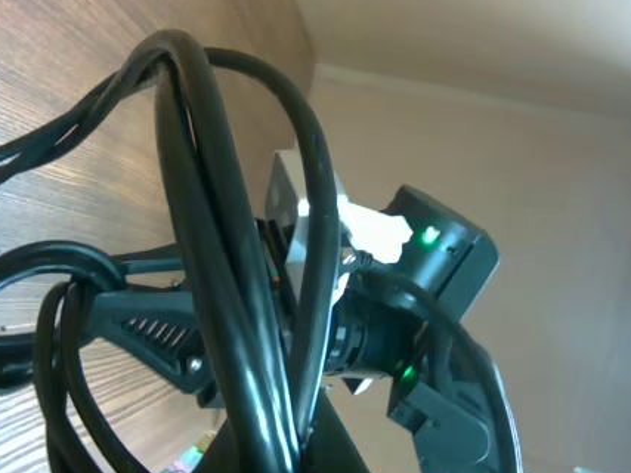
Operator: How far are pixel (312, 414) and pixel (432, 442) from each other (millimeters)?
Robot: About 228 mm
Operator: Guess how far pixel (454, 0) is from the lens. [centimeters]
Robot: About 68.3 cm
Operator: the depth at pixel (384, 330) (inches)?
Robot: About 11.2 in
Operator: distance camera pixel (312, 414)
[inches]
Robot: About 3.0 in
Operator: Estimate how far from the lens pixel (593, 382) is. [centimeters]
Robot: About 85.9 cm
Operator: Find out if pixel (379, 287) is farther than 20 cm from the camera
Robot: Yes
